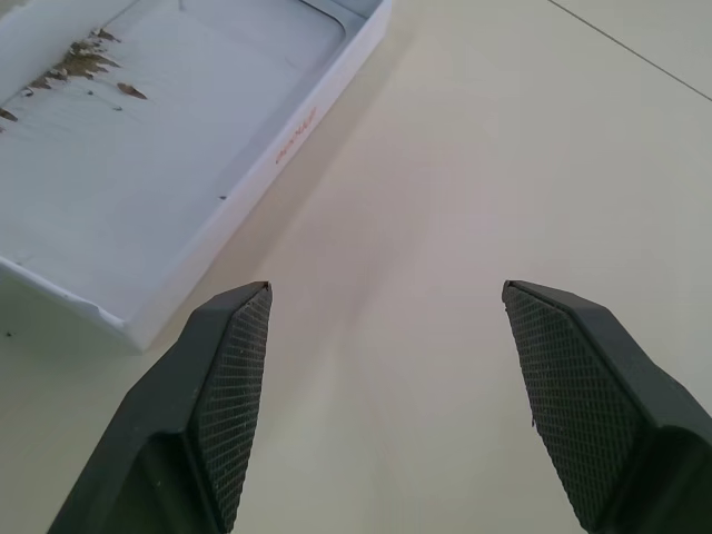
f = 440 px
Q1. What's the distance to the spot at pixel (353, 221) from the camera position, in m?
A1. 0.183

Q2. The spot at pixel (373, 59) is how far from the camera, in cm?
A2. 22.5

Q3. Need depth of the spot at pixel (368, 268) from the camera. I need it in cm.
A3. 17.4

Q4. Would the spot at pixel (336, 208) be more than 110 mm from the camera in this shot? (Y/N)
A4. Y.

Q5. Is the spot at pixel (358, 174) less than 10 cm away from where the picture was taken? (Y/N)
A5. N.

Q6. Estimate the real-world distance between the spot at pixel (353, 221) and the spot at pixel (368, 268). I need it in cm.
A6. 2.2

